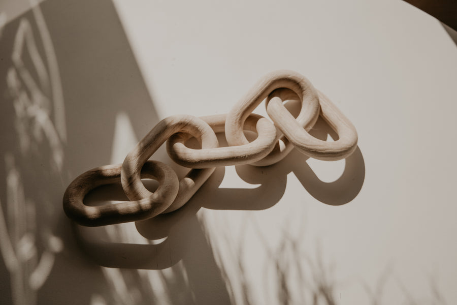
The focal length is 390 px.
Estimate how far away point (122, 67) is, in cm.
46.6
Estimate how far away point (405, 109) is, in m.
0.461
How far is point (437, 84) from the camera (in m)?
0.478
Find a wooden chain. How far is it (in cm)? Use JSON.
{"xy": [211, 150], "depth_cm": 38.5}
